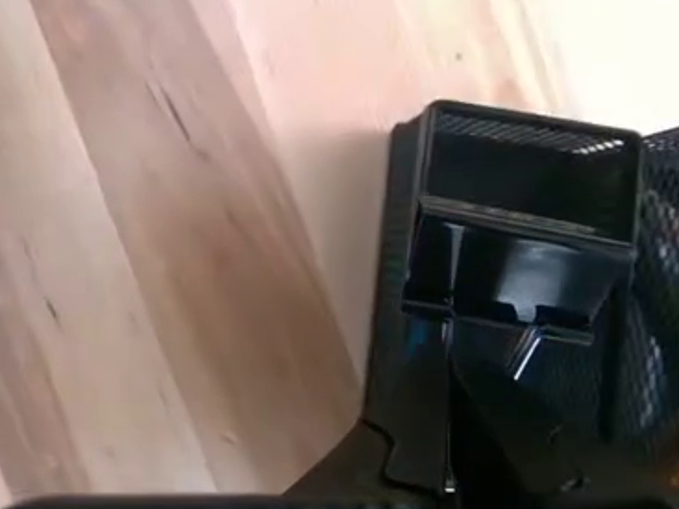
Question: Please tell me the depth of point (x=232, y=132) as seen from the camera. Give it in mm. A rough figure will do.
Answer: 151

Question: Please tell me the depth of point (x=6, y=230) as seen from the camera. Give it in mm. A rough figure will do.
Answer: 145

Question: Please tell me the depth of point (x=280, y=489) as seen from the camera. Give it in mm. A rough figure will do.
Answer: 155

Question: Please tell me the depth of point (x=476, y=369) as seen from the camera. Give it in mm. A rough figure will do.
Answer: 92

Question: Please tell me the depth of point (x=100, y=26) as seen from the camera. Give it in mm. A rough figure will do.
Answer: 146

Question: Please tell me the depth of point (x=618, y=124) as seen from the camera. Give it in mm. A rough figure will do.
Answer: 165

Question: Quick one: depth of point (x=367, y=250) (mm)? A rough figure will do.
Answer: 157

